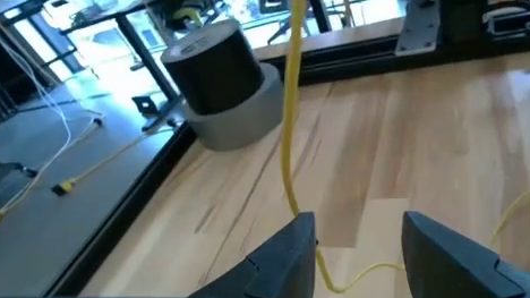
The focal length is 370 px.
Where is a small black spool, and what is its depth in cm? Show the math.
Pixel: (208, 60)
Edge pixels: (178, 86), (250, 50)
Span in the image = sqrt((250 - 178)^2 + (86 - 50)^2) = 80 px
Physical span ≈ 9.9 cm
Depth = focal length * physical span / span in the image = 370 * 9.9 / 80 = 45.8 cm
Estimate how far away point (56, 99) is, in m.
3.96
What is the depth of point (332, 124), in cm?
45.4
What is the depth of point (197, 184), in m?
0.45
